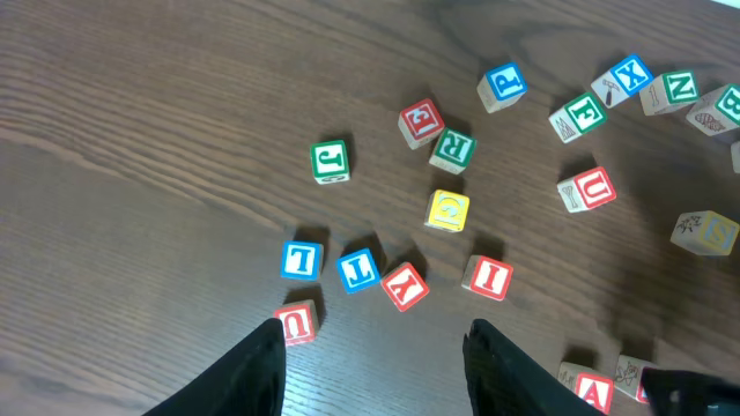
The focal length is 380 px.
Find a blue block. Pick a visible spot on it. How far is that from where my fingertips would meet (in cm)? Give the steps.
Where the fingertips would meet: pixel (368, 341), depth ≈ 9.5 cm
Blue block: pixel (355, 265), depth ≈ 31.4 cm
Forward = object depth − fingertip depth = 31.4 − 9.5 = 21.9 cm
Right of the fingertips ≈ -1.3 cm
Down from the fingertips ≈ 1.3 cm
Distance = √(forward² + right² + down²) = √(21.9² + (-1.3)² + 1.3²) = 22.0 cm
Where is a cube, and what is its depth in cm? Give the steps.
Position in the image: (586, 191)
Opposite edges: (580, 175), (594, 208)
Apparent size = √((594 − 580)² + (208 − 175)²) = 36 px
Physical size ≈ 3.1 cm
Depth = focal length × physical size / apparent size = 380 × 3.1 / 36 = 32.7 cm
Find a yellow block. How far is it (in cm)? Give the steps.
Position in the image: (445, 212)
Opposite edges: (429, 206), (466, 215)
Apparent size = √((466 − 429)² + (215 − 206)²) = 38 px
Physical size ≈ 3.2 cm
Depth = focal length × physical size / apparent size = 380 × 3.2 / 38 = 32.0 cm
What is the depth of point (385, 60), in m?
0.366
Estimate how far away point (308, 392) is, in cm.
33.2
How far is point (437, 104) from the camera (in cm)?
36.2
